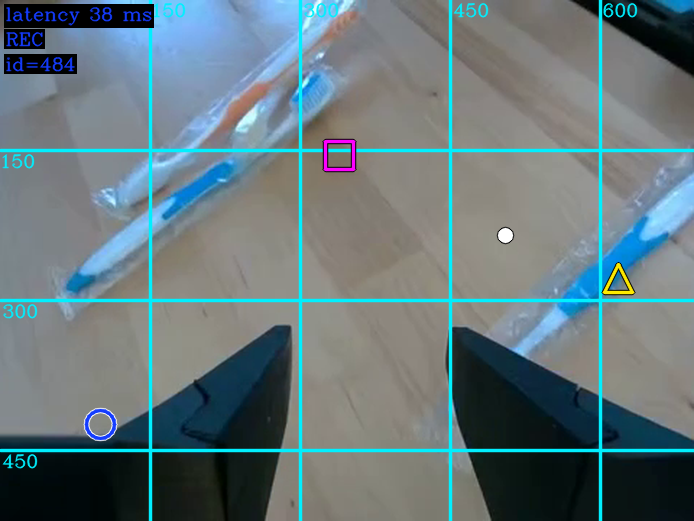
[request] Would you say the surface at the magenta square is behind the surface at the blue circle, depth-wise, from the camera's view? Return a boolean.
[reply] True
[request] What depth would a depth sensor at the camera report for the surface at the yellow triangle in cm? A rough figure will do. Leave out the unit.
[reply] 21
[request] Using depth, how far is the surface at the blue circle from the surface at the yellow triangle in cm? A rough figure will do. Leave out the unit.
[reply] 23
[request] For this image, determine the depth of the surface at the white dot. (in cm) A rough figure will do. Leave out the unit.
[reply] 23
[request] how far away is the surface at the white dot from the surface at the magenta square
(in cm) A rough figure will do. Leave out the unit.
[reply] 10
